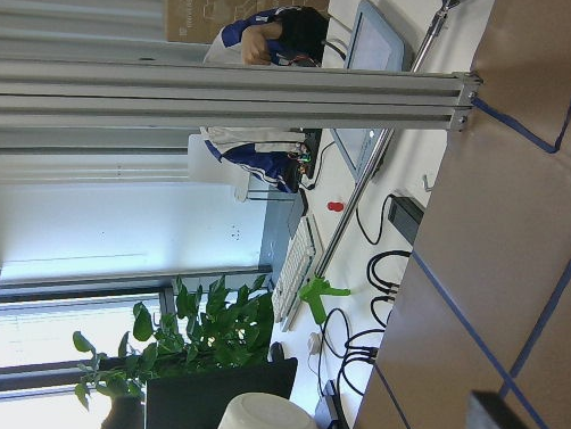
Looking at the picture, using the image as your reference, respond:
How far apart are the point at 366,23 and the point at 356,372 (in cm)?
68.7

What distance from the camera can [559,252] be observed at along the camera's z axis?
0.527 m

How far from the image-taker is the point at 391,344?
0.853m

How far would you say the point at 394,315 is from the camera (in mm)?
845

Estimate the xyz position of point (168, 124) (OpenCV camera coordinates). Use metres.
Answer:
(-0.119, -0.092, 0.538)

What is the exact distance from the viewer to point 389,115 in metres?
0.607

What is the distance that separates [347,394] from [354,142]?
1.765 feet

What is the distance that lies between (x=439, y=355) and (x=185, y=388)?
0.547 meters

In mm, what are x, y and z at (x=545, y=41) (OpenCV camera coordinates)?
(257, -171, 533)

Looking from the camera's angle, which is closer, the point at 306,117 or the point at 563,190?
the point at 563,190

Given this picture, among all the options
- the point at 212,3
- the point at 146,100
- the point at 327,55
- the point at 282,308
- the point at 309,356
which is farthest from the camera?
the point at 212,3

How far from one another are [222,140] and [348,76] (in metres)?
1.185

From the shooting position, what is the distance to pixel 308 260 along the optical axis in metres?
1.348

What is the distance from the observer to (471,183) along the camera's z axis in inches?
25.59

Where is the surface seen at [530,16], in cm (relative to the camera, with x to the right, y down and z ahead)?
(25.0, -20.2, 54.9)

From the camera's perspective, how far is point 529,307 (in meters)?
0.566

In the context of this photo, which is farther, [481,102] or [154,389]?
[154,389]

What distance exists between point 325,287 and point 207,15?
2.119 m

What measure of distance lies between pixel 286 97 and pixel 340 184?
64.3 cm

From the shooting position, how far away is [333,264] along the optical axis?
49.83 inches

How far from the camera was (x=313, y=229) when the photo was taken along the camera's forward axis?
1.349 m

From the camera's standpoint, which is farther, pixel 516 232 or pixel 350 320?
pixel 350 320

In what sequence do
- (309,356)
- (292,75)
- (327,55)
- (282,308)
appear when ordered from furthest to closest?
(282,308), (309,356), (327,55), (292,75)
